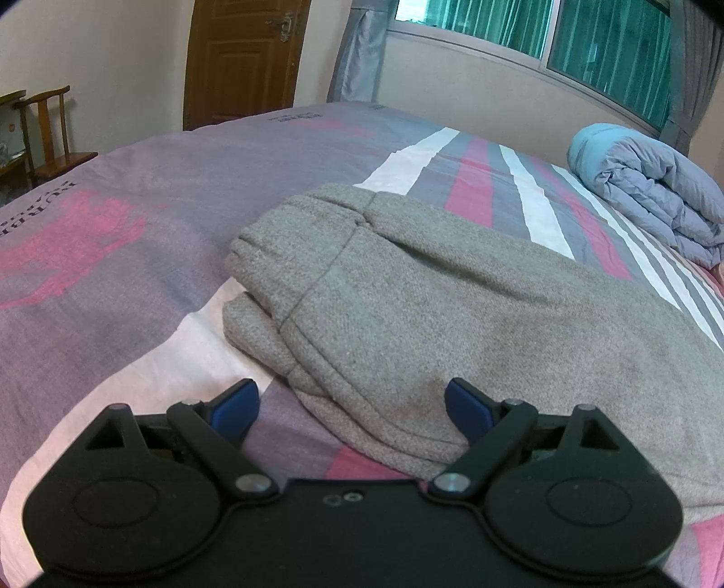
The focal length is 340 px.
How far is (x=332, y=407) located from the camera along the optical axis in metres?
0.130

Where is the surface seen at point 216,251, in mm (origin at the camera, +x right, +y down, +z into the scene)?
(-90, -36, 203)

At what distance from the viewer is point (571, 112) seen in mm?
1218

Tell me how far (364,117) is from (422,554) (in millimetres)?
882

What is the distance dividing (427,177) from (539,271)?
0.253 meters

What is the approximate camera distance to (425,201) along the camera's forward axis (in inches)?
13.55

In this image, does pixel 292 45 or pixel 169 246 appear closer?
pixel 169 246

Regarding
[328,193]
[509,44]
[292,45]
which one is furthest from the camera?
[292,45]

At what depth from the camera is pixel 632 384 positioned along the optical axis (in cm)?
16.3

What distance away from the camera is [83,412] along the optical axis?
10.0cm

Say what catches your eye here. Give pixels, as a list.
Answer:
- rolled blue-grey quilt (652,190)
- wooden chair (50,131)

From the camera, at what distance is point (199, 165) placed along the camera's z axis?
0.322 m

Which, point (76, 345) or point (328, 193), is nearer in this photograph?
point (76, 345)

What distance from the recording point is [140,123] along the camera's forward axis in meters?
1.557

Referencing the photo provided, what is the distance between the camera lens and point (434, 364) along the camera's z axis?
14.8cm

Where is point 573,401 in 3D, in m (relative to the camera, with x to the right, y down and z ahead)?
(0.111, 0.048, 0.143)

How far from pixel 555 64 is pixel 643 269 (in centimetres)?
155.0

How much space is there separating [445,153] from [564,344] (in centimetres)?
52.1
